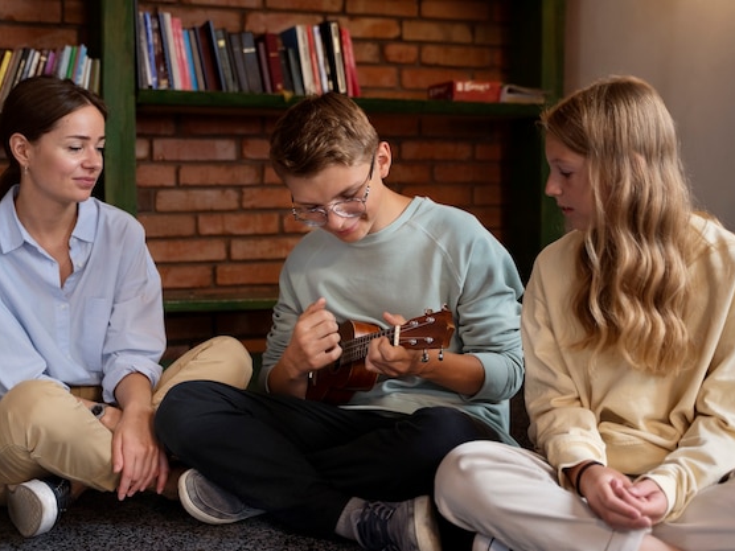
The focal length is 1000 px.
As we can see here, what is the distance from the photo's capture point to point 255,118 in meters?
3.27

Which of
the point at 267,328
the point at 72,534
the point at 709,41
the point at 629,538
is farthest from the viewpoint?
the point at 267,328

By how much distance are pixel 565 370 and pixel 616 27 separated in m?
1.88

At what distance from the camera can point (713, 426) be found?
4.82ft

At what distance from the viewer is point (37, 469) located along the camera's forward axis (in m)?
1.85

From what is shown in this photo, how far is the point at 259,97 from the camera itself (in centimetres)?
295

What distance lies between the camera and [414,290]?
187 centimetres

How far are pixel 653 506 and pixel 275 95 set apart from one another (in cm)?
192

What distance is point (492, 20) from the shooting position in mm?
3552

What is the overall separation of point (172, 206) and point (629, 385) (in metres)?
2.00

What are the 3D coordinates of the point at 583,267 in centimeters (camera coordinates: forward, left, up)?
(161, -35, 1)

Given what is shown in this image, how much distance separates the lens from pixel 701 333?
1.53m

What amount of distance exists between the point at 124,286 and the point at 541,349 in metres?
0.94

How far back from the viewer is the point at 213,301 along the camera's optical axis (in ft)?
9.60

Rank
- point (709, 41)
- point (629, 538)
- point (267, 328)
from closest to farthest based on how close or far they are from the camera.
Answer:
point (629, 538), point (709, 41), point (267, 328)

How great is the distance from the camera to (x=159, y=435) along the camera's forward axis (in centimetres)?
180

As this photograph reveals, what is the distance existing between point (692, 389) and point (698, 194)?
1431 millimetres

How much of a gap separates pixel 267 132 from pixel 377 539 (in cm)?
189

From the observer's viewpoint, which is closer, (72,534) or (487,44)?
(72,534)

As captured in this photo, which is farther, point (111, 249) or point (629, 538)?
point (111, 249)

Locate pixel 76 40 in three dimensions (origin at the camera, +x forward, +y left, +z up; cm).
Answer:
(306, 89, 72)

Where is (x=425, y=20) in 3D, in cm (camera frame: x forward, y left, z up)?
(346, -20, 88)

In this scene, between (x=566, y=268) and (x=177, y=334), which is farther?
(x=177, y=334)
